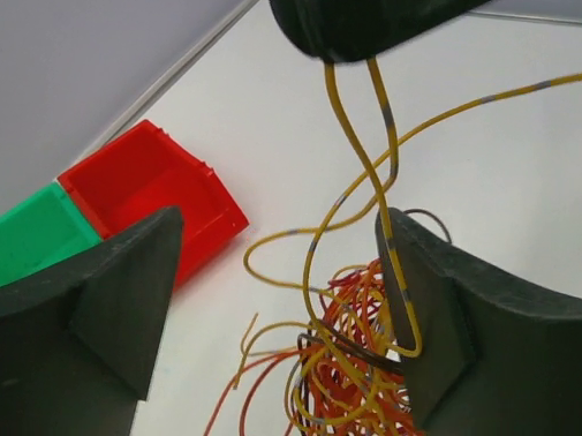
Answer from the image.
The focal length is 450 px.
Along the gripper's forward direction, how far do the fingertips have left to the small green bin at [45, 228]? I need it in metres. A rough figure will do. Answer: 0.18 m
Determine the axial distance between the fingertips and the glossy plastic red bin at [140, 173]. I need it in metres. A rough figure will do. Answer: 0.26 m
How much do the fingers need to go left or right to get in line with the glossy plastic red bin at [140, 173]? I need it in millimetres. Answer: left 183 mm
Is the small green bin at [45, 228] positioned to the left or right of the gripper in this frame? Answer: left
